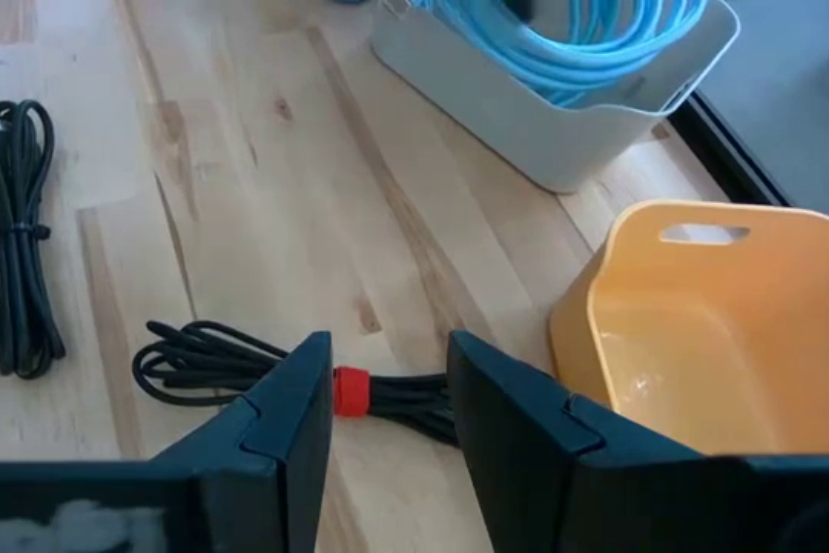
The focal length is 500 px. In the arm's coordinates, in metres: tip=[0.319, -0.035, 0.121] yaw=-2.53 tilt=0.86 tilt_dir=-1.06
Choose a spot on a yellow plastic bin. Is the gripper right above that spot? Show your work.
Yellow plastic bin: at (699, 324)
Where the gripper would land: (343, 452)
Gap right in the picture ≈ 0.206 m
Gap up in the picture ≈ 0.074 m
Picture right, in the arm's axes = (cos(yaw), sin(yaw)) = (cos(-2.53), sin(-2.53)) = (-0.819, -0.574)
Picture up, in the arm's axes = (-sin(yaw), cos(yaw)) = (0.574, -0.819)
Move = gap right × picture right + gap up × picture up = 0.206 × (-0.819, -0.574) + 0.074 × (0.574, -0.819) = (-0.126, -0.179) m
New position = tip + move = (0.319, -0.035) + (-0.126, -0.179) = (0.193, -0.214) m
Distance to move = √((-0.126)² + (-0.179)²) = 0.219 m
Lined up (within 0.02 m)? 0.219 ≥ 0.02, so no
